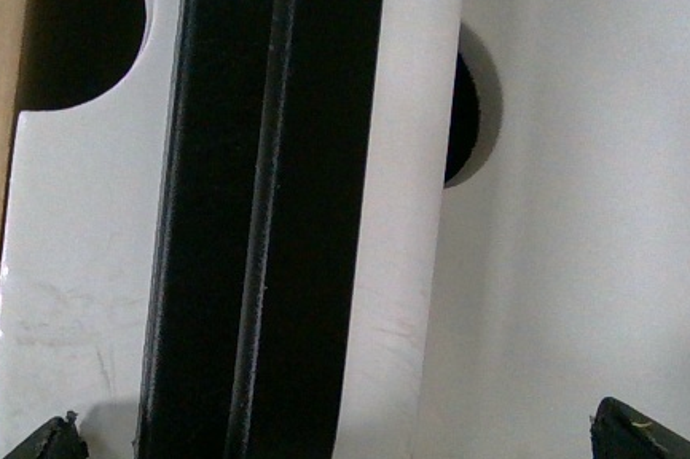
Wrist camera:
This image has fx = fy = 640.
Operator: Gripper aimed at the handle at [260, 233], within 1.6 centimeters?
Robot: nope
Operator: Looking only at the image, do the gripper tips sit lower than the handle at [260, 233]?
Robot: yep
